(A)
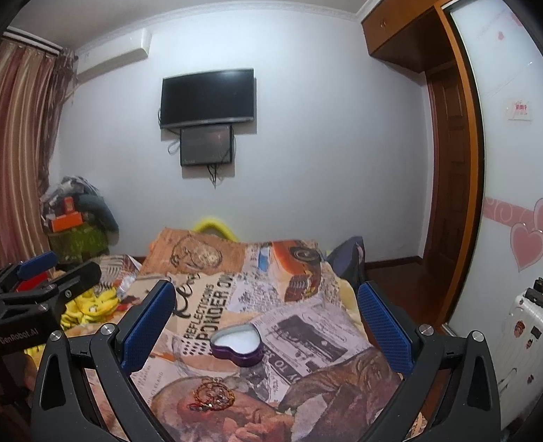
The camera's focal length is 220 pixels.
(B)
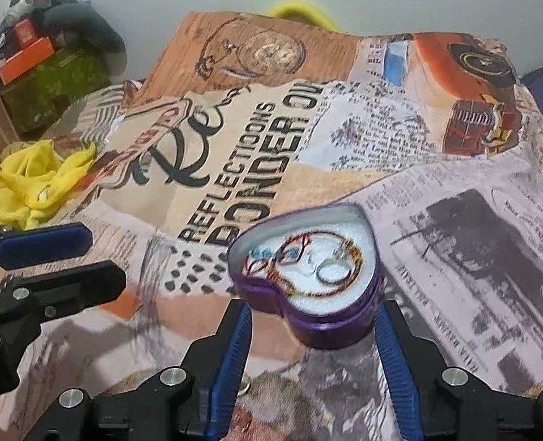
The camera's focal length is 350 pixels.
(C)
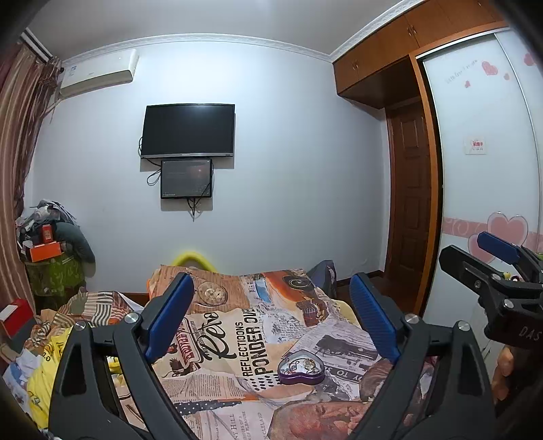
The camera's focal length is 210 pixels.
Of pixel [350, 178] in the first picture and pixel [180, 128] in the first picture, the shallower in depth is pixel [180, 128] in the first picture.
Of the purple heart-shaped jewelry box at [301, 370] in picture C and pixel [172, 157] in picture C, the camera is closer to the purple heart-shaped jewelry box at [301, 370] in picture C.
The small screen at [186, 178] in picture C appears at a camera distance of 1.42 m.
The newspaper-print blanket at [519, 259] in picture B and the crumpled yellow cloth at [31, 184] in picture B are 0.75 m apart.
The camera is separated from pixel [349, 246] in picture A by 1.59 m.
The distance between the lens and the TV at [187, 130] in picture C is 1.38 m.
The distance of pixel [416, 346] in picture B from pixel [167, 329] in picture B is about 0.18 m.
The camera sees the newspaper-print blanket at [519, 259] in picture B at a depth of 0.21 m.
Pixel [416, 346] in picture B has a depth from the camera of 0.09 m.
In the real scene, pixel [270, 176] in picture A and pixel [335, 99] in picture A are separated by 0.85 m, point to point.
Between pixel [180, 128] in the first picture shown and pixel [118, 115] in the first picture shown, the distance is 0.67 m.
